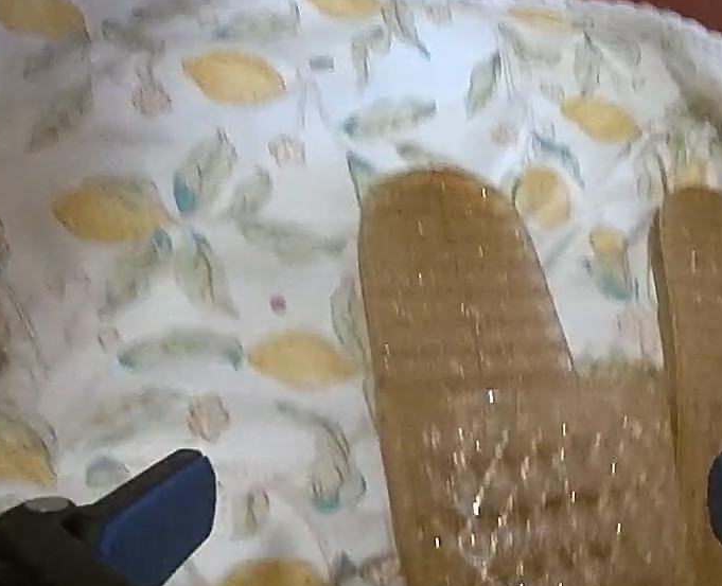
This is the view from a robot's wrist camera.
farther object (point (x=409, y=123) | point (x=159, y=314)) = Point (x=409, y=123)
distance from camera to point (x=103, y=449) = 0.255 m
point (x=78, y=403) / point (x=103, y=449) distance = 0.019 m
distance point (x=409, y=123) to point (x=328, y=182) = 0.058 m
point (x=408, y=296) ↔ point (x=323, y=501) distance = 0.083 m
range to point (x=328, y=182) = 0.333 m
